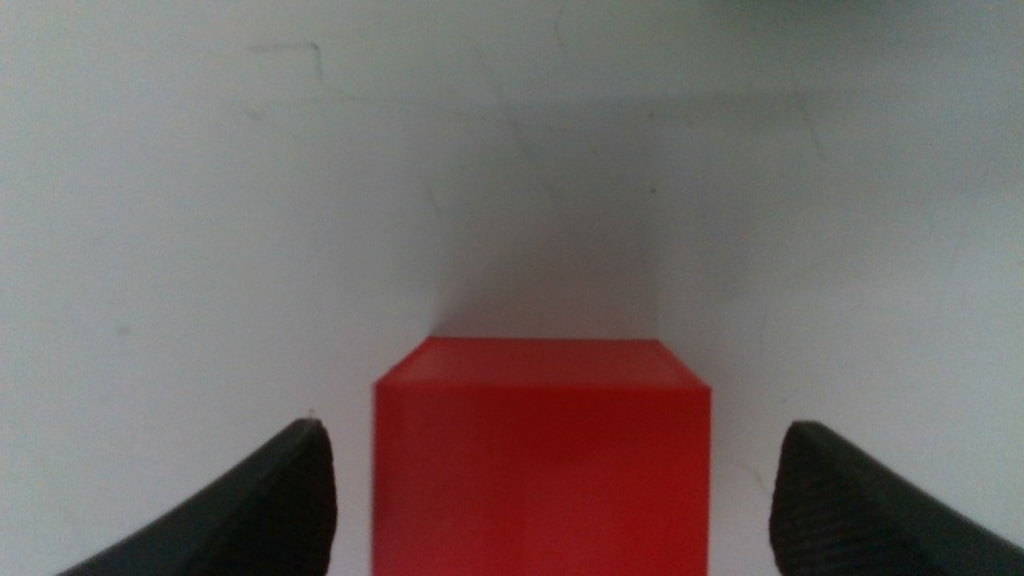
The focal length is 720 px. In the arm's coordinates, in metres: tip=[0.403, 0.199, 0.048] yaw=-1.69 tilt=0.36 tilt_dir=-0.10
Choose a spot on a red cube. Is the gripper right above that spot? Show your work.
Red cube: pixel (541, 472)
Going straight down, the gripper lands at: (546, 486)
Gap right in the picture ≈ -0.001 m
Gap up in the picture ≈ 0.005 m
Picture right, in the arm's axes = (cos(yaw), sin(yaw)) = (cos(-1.69), sin(-1.69)) = (-0.119, -0.993)
Picture up, in the arm's axes = (-sin(yaw), cos(yaw)) = (0.993, -0.119)
Move = gap right × picture right + gap up × picture up = -0.001 × (-0.119, -0.993) + 0.005 × (0.993, -0.119) = (0.005, 0.000) m
Goal = tip + move = (0.403, 0.199) + (0.005, 0.000) = (0.408, 0.199) m
Length of the move = √(0.005² + 0.000²) = 0.005 m
Lined up (within 0.02 m)? 0.005 < 0.02, so yes
